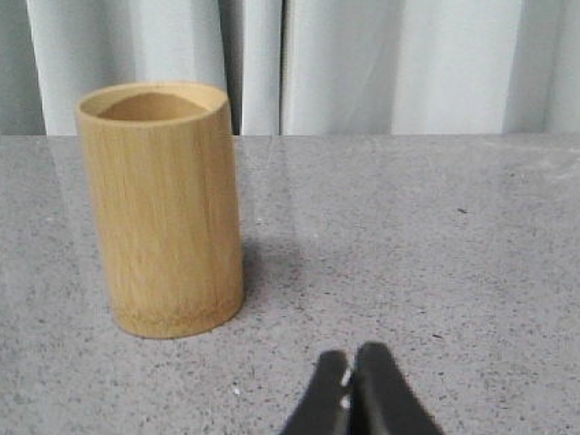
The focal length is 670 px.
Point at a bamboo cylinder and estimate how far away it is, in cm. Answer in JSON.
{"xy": [155, 140], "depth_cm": 32.5}
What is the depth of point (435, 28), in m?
0.698
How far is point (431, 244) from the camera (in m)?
0.490
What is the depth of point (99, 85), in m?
0.697
